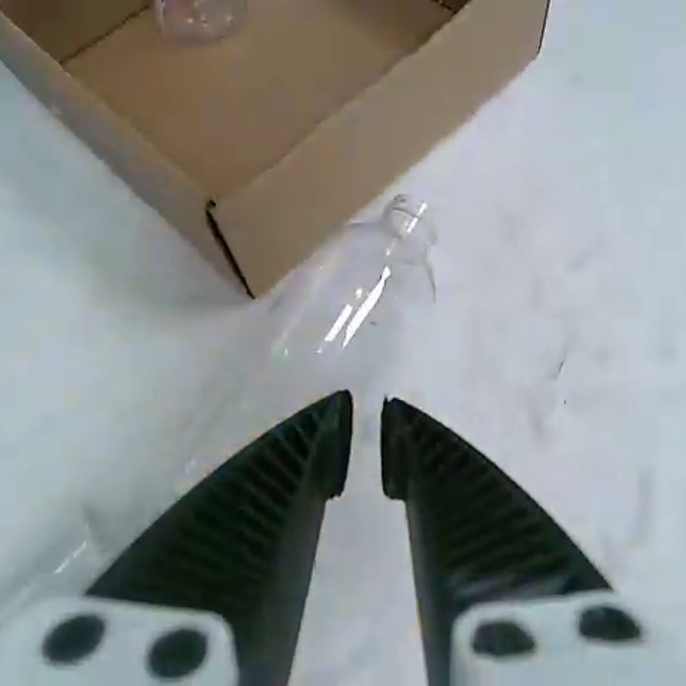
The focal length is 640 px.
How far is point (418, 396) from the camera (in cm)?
20.3
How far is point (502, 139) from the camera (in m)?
0.248
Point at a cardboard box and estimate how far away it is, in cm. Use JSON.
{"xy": [257, 136], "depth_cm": 25.5}
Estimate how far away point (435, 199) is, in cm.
23.7
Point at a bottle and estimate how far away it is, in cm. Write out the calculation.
Position in the image: (187, 20)
Edge pixels: (157, 20), (242, 20)
Apparent span = 242 - 157 = 85 px
Real span: about 3.5 cm
Depth = focal length * real span / apparent span = 640 * 3.5 / 85 = 26.4 cm
